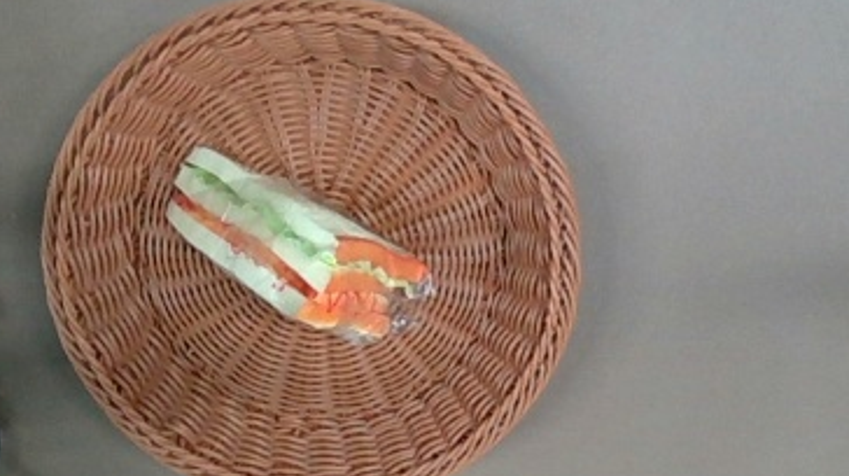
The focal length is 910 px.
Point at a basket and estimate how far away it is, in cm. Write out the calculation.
Pixel: (467, 393)
Opposite edges: (43, 250), (579, 250)
Size in the image = 579 - 43 = 536 px
Actual size ≈ 29.4 cm
Depth = focal length × actual size / size in the image = 910 × 29.4 / 536 = 49.9 cm
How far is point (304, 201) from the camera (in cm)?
45.4
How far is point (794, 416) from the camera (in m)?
0.585
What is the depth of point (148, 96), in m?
0.487
